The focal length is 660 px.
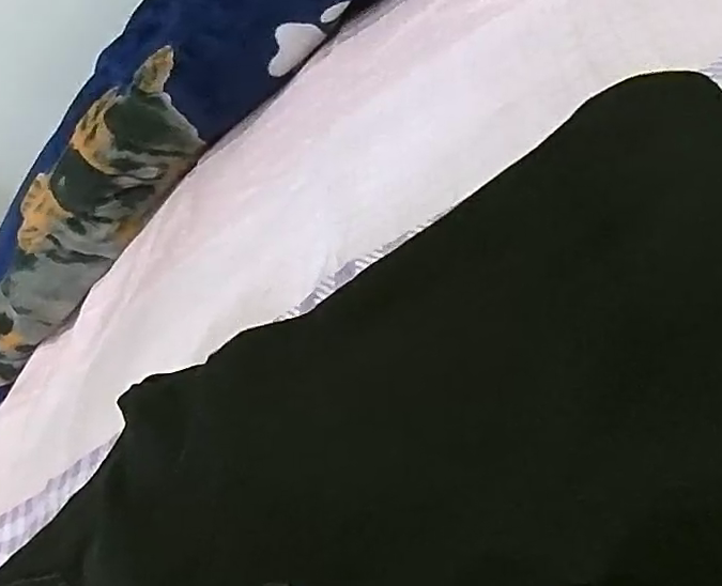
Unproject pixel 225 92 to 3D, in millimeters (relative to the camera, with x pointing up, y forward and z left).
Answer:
(146, 457, 98)

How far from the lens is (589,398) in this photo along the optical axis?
133mm

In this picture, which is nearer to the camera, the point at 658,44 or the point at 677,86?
the point at 677,86

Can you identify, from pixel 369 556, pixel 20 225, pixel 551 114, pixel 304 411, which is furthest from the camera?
pixel 20 225

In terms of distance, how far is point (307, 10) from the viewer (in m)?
0.415

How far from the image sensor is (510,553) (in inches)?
5.11

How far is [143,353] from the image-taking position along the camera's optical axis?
1.340 feet

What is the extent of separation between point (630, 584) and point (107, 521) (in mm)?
257

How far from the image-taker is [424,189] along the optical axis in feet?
0.907

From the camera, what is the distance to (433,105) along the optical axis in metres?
0.308

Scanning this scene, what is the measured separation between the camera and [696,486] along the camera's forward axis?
10.8 centimetres

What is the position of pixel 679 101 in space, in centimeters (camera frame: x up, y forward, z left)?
(5.4, 15.5, -8.1)

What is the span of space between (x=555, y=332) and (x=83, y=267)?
1.635ft

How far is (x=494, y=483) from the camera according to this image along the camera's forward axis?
14.2 cm

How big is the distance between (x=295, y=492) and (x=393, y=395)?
44 millimetres

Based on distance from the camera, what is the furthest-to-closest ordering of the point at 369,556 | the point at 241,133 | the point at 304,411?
the point at 241,133 > the point at 304,411 > the point at 369,556

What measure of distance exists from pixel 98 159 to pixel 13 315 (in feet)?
0.670

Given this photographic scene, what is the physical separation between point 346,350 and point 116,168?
36.2cm

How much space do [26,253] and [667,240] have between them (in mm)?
556

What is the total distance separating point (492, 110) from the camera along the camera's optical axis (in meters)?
0.272

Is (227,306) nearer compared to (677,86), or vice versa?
(677,86)

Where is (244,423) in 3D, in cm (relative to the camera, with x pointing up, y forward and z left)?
(-4.4, 22.6, 4.1)

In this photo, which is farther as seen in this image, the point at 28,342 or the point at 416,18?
the point at 28,342
